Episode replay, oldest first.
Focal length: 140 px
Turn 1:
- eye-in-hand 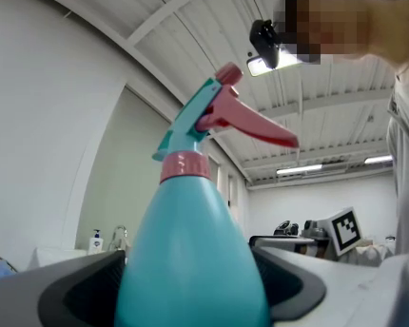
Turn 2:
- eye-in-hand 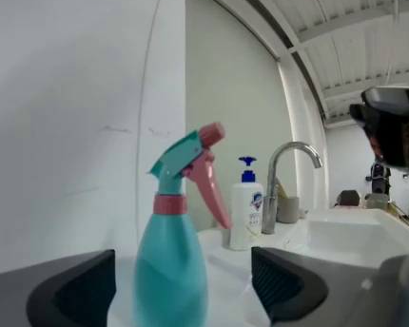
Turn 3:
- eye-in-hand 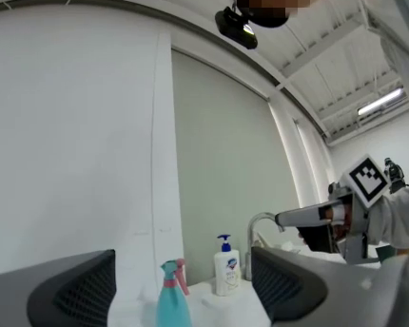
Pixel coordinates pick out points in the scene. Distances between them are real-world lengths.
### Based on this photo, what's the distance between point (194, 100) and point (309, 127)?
9.2 feet

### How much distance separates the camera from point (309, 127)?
8.8 feet

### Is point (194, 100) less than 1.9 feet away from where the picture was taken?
no

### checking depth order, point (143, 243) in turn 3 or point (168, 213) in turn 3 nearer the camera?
point (143, 243) in turn 3

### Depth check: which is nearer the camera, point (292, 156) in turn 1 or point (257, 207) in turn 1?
point (292, 156) in turn 1

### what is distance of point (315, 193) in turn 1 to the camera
12.9 feet

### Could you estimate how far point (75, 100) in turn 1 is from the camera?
2.7 feet

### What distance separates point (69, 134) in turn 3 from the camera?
1.1 feet

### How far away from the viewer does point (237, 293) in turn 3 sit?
1.2 feet

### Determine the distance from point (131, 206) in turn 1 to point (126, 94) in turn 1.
4.3 feet

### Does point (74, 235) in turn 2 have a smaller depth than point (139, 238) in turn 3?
yes

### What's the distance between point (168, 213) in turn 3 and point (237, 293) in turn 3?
1.2 feet

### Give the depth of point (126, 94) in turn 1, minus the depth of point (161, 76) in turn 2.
4.0 feet

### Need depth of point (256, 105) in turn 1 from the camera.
7.5 feet

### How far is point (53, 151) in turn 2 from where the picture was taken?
0.5 feet

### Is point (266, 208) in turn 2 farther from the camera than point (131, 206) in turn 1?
no

